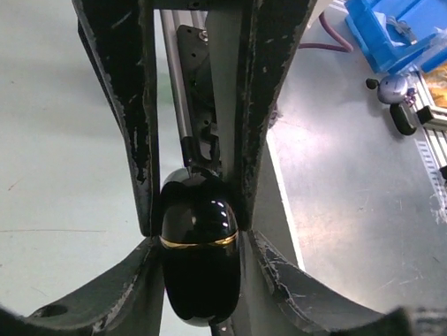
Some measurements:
> Please tell me the depth of the charging case at column 198, row 278 as seen from the camera. (in cm) Use a full sentence.
From the lens, the charging case at column 198, row 278 is about 10.6 centimeters away.
> how far left or right do the fingers have to go to be in line with the charging case at column 198, row 278
(in cm) Use a full sentence.
The sideways correction needed to align the end effector with the charging case at column 198, row 278 is 0.2 centimeters to the left.
